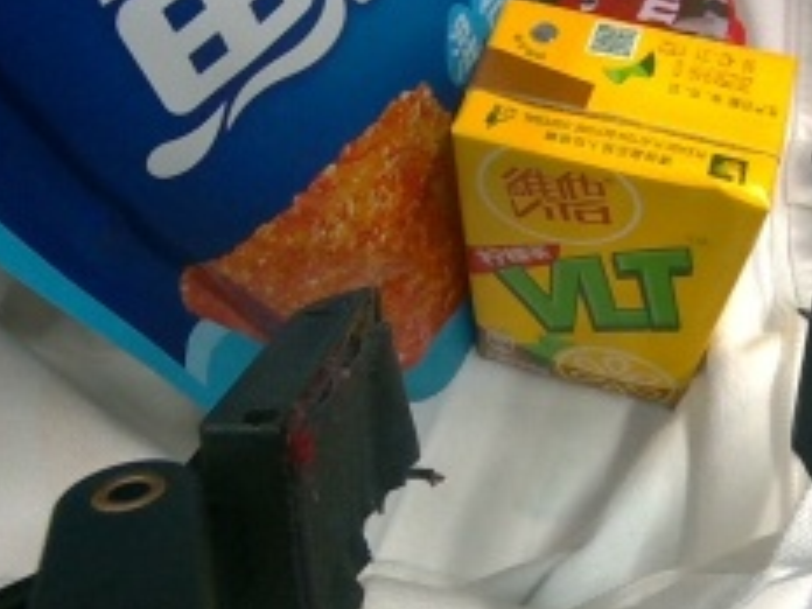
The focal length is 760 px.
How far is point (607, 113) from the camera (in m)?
0.15
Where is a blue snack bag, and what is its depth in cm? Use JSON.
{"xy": [145, 82], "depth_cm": 10.7}
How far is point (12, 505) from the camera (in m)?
0.14
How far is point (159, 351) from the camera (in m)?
0.14
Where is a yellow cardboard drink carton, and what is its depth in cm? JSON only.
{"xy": [621, 127], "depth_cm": 14.7}
